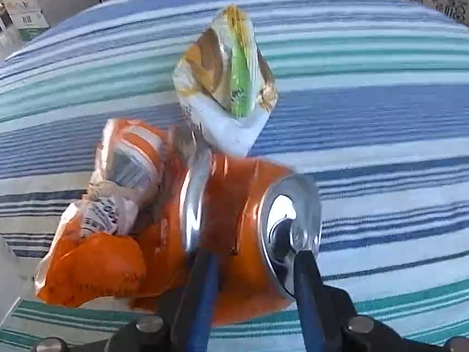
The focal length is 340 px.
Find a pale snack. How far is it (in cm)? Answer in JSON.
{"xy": [225, 83], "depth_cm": 17.9}
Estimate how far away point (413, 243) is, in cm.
15.5
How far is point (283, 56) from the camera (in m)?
0.247
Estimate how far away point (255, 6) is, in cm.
29.8
